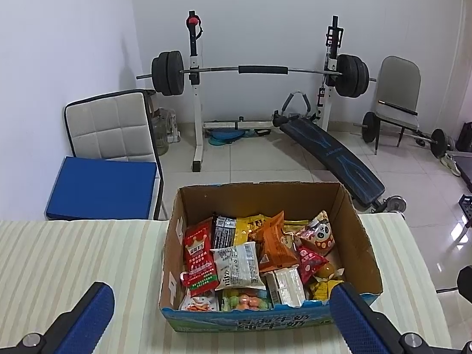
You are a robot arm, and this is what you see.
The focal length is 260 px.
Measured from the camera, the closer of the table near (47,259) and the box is the box.
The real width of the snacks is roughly 69 millimeters.
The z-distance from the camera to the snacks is 434 millimeters.
